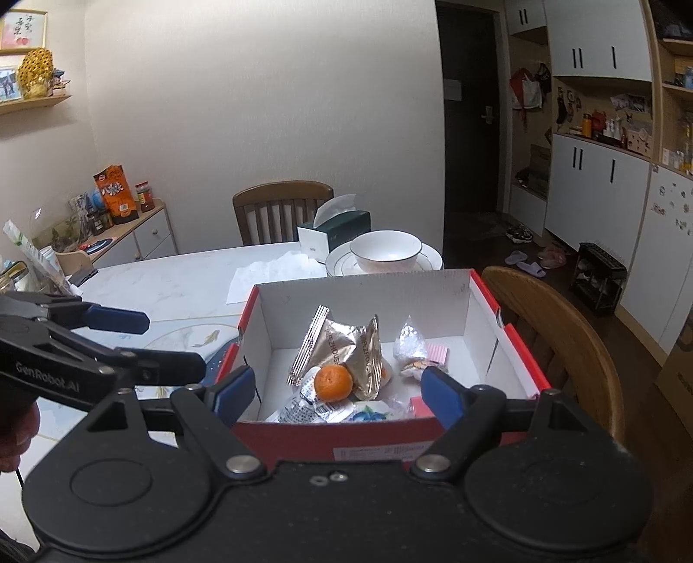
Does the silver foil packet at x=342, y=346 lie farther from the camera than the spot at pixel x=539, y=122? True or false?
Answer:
false
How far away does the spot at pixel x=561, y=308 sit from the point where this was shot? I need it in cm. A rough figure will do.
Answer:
Its depth is about 42 cm.
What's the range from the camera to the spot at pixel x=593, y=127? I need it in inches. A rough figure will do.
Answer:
I'd estimate 61 in.
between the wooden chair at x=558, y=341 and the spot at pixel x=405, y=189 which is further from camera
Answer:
The spot at pixel x=405, y=189.
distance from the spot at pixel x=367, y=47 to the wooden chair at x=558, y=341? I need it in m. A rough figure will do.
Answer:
They're about 1.25 m apart.
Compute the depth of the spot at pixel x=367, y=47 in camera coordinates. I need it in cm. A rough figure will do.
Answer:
Estimated at 102 cm.
